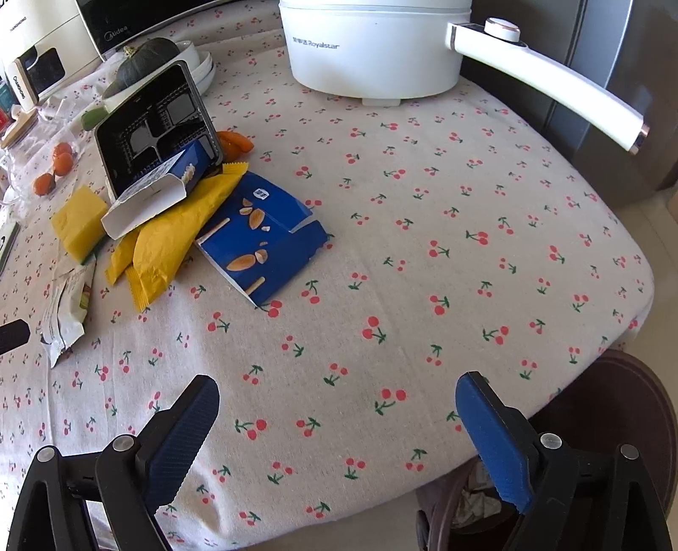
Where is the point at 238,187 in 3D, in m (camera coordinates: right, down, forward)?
(-0.076, -0.073, 0.217)

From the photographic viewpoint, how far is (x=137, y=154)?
23.1cm

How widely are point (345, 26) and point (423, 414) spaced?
322 millimetres

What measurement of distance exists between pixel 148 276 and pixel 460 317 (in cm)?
21.0

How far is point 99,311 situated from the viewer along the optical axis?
20.9 cm

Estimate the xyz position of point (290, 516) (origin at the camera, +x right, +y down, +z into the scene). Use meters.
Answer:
(-0.027, 0.124, 0.130)

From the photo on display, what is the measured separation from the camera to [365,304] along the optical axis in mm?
187

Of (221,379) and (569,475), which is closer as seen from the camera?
(569,475)

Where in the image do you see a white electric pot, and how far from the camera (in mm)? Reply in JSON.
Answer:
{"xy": [373, 43], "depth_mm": 228}

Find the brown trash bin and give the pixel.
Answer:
(627, 424)

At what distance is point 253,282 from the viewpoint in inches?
7.18

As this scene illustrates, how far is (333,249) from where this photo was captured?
8.24 inches

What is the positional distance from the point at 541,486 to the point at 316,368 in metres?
0.13

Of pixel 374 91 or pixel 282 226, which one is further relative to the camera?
pixel 374 91

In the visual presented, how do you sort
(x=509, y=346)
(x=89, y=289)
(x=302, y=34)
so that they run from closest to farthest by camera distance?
(x=509, y=346), (x=89, y=289), (x=302, y=34)

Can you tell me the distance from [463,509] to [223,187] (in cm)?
49.3

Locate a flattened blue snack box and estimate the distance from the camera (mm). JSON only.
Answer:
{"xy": [263, 244], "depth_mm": 187}

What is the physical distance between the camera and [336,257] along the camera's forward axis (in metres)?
0.21

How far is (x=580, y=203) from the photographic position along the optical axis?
22.0 centimetres

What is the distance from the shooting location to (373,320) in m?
0.18
